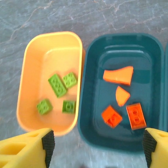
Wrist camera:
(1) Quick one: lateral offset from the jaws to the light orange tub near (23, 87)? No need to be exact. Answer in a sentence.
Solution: The left/right displacement of the light orange tub near (23, 87) relative to the tool tip is 19 cm to the left.
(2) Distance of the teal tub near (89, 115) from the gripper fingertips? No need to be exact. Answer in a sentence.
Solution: From the end effector fingertips to the teal tub near (89, 115) it is 24 cm.
